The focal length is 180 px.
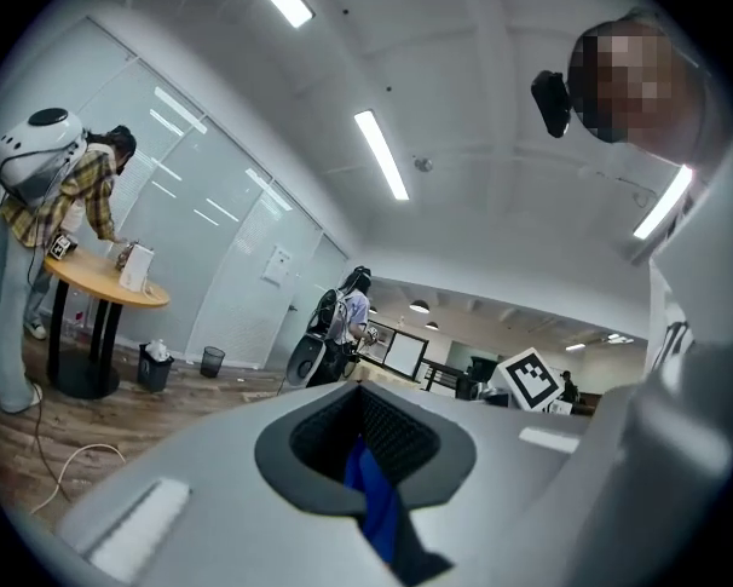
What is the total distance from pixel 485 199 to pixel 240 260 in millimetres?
3845

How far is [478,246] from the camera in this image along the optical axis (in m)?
2.836

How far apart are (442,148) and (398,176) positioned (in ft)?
3.448

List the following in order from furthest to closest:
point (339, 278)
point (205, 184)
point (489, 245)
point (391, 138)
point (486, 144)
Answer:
1. point (339, 278)
2. point (489, 245)
3. point (391, 138)
4. point (486, 144)
5. point (205, 184)

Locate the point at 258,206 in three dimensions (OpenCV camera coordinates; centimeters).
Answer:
(-129.1, -105.2, 185.5)

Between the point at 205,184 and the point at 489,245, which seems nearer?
the point at 205,184

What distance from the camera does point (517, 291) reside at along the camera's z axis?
2.348 metres

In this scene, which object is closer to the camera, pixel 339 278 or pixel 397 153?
pixel 397 153

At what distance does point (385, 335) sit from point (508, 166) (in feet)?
9.900

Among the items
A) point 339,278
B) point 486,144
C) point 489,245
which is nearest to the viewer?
point 486,144

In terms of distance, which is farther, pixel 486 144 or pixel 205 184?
pixel 486 144

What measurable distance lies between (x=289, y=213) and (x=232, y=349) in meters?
1.950

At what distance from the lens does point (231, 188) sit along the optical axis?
1.523 metres

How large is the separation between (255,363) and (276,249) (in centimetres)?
162.5

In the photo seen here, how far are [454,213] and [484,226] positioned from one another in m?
0.644

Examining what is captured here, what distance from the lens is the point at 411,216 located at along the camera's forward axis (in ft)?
11.820

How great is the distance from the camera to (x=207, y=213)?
1384 mm

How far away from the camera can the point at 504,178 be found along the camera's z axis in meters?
2.136

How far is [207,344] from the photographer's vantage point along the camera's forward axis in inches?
64.09

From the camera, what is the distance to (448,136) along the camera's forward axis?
1.928 m

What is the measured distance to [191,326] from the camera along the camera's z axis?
1452 mm

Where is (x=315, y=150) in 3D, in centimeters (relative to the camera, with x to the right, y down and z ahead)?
(-77.4, -221.5, 232.0)

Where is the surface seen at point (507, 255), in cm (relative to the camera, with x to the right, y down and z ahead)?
(233.1, -61.3, 257.4)
